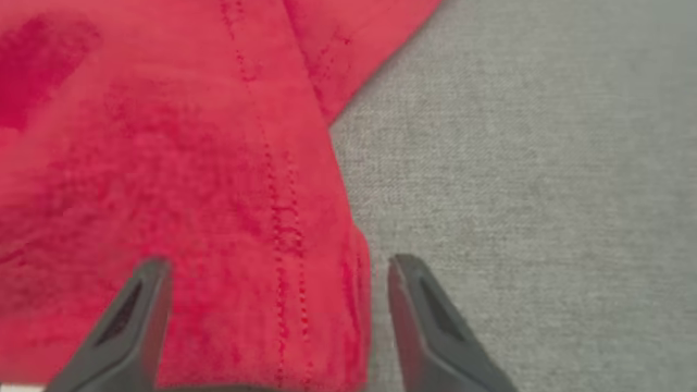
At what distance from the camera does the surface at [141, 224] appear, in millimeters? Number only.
118
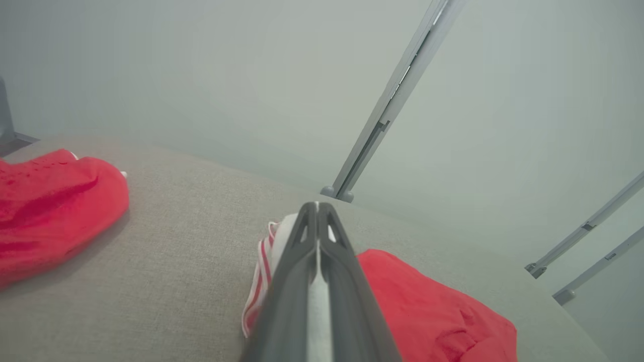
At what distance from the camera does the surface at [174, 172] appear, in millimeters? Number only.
361
